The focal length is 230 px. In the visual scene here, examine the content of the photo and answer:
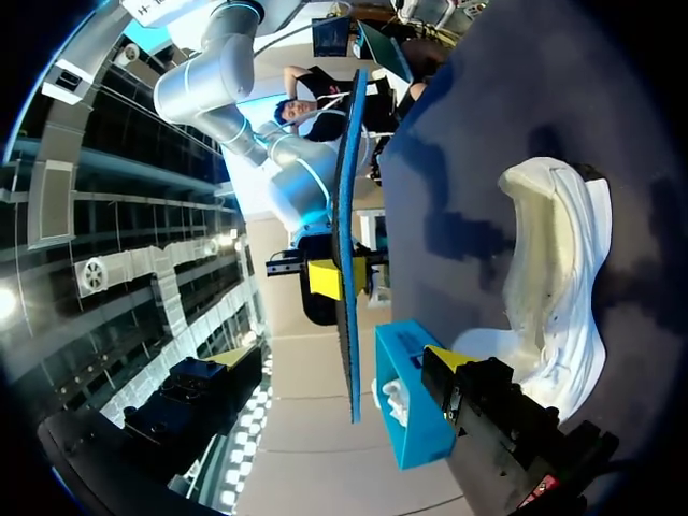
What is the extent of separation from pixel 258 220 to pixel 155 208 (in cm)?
403.0

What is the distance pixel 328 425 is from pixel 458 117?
2.418m

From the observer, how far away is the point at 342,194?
4.50 inches

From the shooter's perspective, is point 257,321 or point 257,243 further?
point 257,321

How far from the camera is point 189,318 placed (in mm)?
4792

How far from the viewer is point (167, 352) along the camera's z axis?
352.9cm

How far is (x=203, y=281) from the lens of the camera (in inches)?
227.85

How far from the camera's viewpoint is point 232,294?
6.556m

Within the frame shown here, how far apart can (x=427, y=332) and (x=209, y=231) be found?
725.6 cm

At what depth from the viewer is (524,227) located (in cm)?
15.6

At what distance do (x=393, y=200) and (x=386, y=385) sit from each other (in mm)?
659

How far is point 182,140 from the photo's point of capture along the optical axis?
4412 mm

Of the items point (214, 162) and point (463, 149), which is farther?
point (214, 162)

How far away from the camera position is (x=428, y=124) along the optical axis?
0.440m

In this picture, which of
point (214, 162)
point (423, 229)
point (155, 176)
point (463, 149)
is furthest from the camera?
point (214, 162)

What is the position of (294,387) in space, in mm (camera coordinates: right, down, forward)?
(-539, 1401, 2255)

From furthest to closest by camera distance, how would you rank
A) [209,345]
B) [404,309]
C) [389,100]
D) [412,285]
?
[209,345]
[389,100]
[404,309]
[412,285]

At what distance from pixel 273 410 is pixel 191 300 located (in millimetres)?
4615

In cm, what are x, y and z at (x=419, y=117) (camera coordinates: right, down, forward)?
(19.9, -37.1, 47.0)

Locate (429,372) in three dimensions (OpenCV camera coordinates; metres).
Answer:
(0.042, 0.052, 0.094)

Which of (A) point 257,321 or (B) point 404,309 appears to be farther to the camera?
(A) point 257,321

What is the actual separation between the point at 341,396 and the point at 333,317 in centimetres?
235.4

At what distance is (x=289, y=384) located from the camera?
227.9cm
